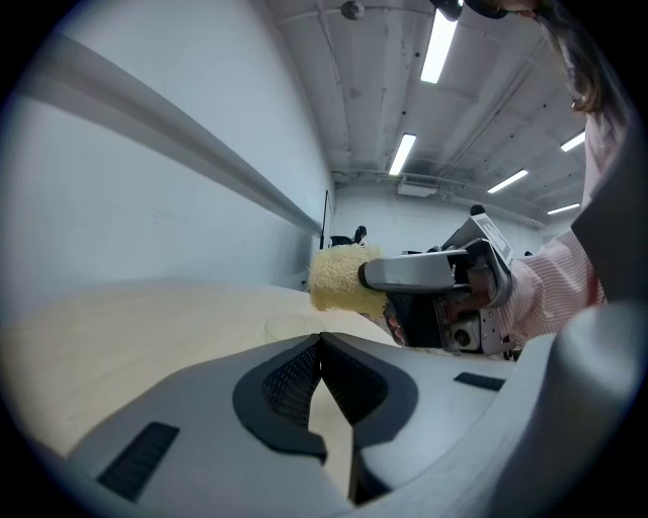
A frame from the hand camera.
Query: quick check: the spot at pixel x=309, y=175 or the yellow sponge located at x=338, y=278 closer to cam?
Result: Between the spot at pixel x=309, y=175 and the yellow sponge located at x=338, y=278, the one more in the foreground is the yellow sponge located at x=338, y=278.
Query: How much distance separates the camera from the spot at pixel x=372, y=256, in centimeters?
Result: Seen from the camera, the spot at pixel x=372, y=256 lies at a depth of 14.1 centimeters.
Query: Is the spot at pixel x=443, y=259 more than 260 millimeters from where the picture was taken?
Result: nope
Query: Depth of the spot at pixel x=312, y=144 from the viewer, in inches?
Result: Along the camera's viewing axis, the spot at pixel x=312, y=144 is 77.4 inches out.
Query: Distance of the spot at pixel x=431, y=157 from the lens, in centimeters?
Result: The distance from the camera to the spot at pixel x=431, y=157 is 257.9 centimeters.
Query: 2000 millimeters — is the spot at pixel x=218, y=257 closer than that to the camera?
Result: yep
